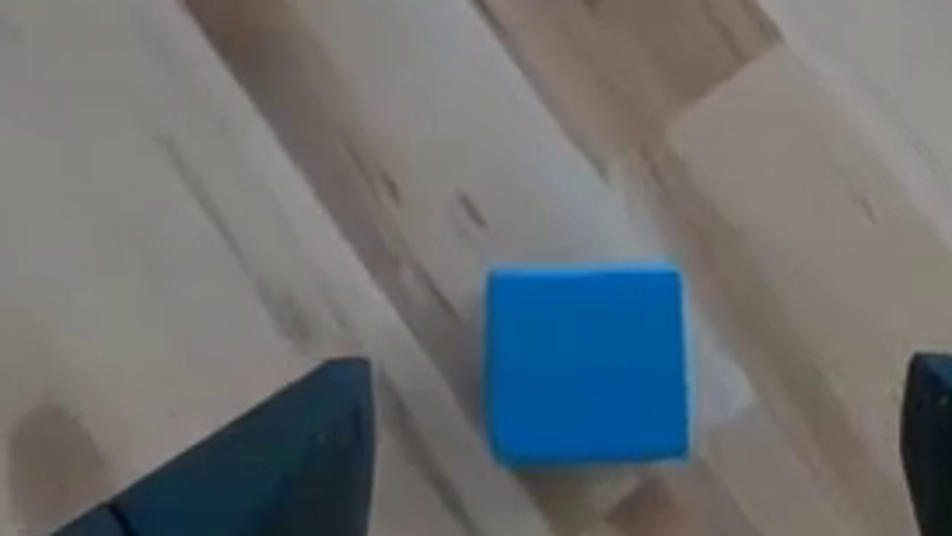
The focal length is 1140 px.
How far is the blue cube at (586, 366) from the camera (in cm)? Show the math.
Actual size: about 3.2 cm
Opposite edges: (481, 366), (687, 366)
Apparent size = 687 - 481 = 206 px
Distance = focal length * actual size / apparent size = 1140 * 3.2 / 206 = 17.7 cm
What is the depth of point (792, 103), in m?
0.213
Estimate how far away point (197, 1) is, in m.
0.215
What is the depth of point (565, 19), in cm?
21.5
